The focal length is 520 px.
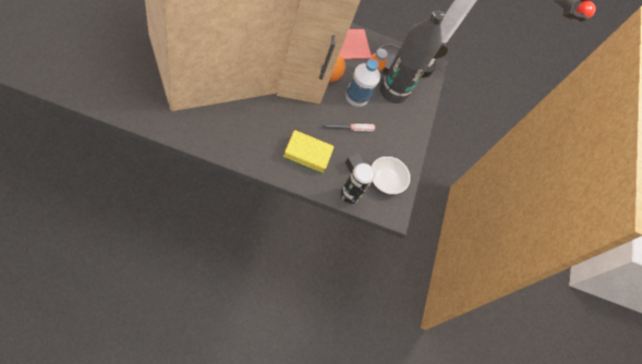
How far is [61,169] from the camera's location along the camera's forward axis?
1.921 meters

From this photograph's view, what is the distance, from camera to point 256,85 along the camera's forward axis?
1389 mm

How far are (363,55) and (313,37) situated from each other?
0.371m

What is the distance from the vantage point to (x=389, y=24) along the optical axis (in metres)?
2.597

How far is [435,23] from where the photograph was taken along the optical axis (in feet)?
4.207

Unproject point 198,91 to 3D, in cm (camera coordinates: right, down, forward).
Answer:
(-30.9, -22.9, 132.1)

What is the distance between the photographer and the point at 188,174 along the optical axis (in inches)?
79.66

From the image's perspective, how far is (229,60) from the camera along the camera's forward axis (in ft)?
4.114

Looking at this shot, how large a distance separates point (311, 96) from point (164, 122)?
15.66 inches

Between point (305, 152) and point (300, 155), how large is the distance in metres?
0.018

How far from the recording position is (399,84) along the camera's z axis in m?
1.455

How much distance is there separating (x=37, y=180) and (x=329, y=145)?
3.854ft

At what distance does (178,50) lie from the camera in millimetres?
1160

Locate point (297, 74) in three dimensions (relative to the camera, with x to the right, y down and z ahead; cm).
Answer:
(-6.3, -27.7, 136.2)

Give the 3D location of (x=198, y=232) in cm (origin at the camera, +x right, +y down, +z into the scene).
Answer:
(-45.7, 18.9, 193.3)

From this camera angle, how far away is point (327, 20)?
46.64 inches

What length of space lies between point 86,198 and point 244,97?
2.814ft

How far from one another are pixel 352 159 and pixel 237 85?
356mm
